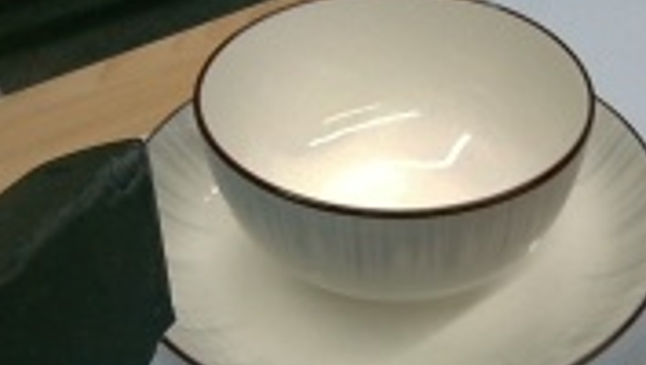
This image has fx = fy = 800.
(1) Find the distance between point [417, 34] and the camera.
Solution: ~280 mm
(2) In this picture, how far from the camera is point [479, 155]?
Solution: ~281 mm
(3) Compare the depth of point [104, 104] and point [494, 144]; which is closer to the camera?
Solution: point [494, 144]
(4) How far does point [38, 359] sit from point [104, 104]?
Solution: ~351 mm
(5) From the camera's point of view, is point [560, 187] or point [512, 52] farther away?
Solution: point [512, 52]
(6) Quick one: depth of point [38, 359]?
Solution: ~72 mm
